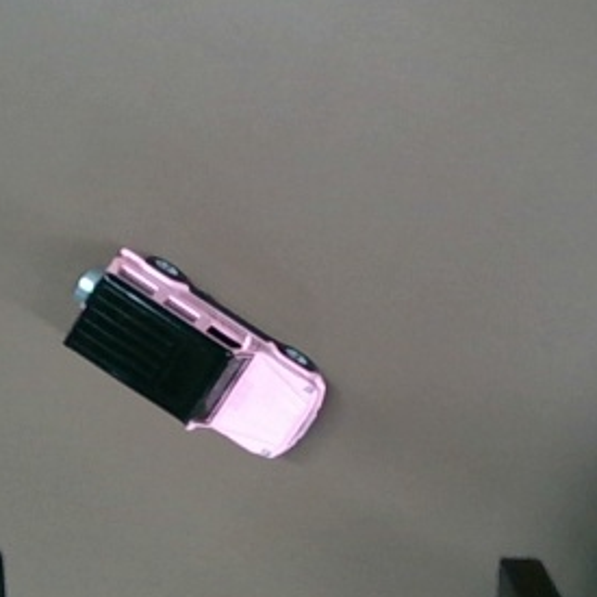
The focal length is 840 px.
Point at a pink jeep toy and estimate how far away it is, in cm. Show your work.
Position in the image: (146, 328)
Edges: (80, 278), (304, 431)
Size in pixels = √((304 − 80)² + (431 − 278)²) = 271 px
Physical size ≈ 13.4 cm
Depth = focal length × physical size / size in pixels = 840 × 13.4 / 271 = 41.5 cm
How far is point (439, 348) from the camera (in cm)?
43.1
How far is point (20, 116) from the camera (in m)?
0.431
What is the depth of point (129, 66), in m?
0.422
